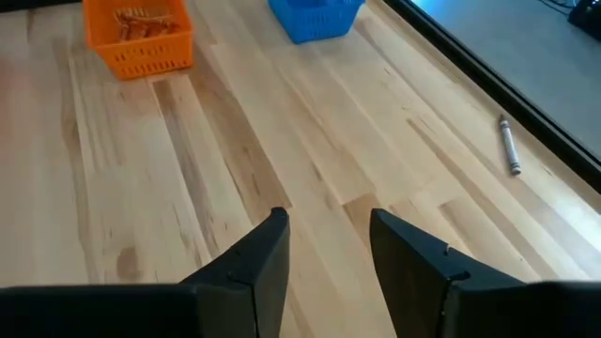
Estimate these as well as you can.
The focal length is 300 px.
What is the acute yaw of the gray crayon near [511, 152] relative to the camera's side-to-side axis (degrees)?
82
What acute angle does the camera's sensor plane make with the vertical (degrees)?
57
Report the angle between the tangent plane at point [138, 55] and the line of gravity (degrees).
7
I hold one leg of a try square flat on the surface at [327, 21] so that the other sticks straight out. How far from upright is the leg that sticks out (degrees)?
83
